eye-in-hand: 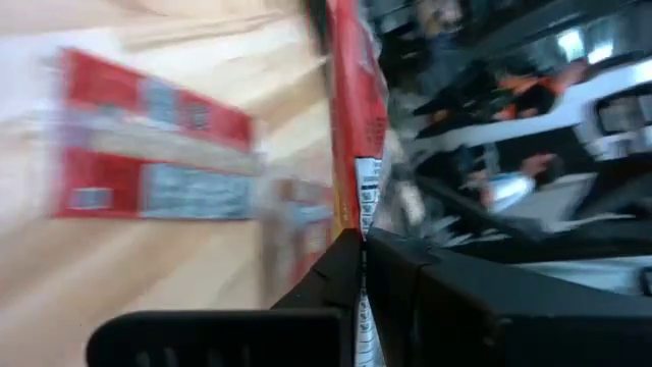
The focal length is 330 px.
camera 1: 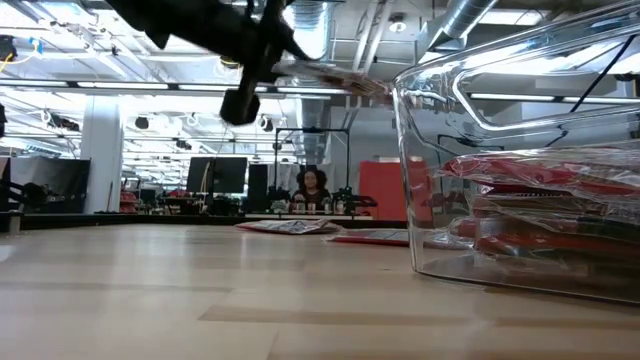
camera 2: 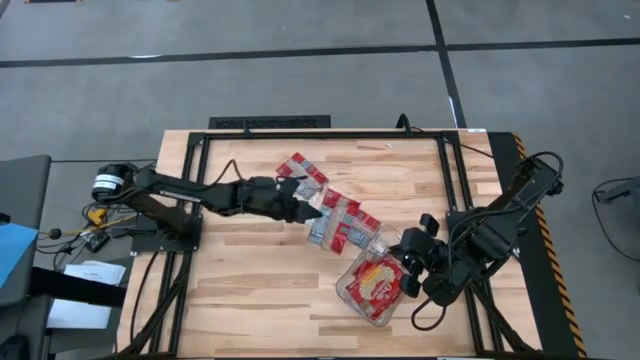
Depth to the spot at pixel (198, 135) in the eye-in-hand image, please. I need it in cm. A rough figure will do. 32 centimeters
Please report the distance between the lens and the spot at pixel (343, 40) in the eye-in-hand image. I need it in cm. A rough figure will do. 11 centimeters
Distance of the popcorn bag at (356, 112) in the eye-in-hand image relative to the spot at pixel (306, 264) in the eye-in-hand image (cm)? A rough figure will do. 31 centimeters
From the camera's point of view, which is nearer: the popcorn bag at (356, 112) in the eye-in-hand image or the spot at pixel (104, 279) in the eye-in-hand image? the popcorn bag at (356, 112) in the eye-in-hand image
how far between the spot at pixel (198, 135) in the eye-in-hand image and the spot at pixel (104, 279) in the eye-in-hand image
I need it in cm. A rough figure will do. 15 centimeters
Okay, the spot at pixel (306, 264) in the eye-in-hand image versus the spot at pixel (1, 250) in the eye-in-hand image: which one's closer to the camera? the spot at pixel (1, 250) in the eye-in-hand image
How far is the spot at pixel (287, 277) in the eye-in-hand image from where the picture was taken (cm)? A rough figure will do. 37 centimeters
